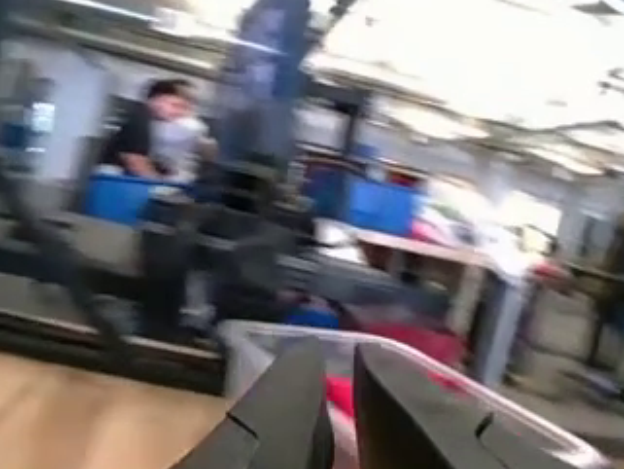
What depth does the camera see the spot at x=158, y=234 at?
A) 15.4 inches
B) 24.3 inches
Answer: B) 24.3 inches
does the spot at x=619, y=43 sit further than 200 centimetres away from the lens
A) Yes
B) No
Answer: A) Yes
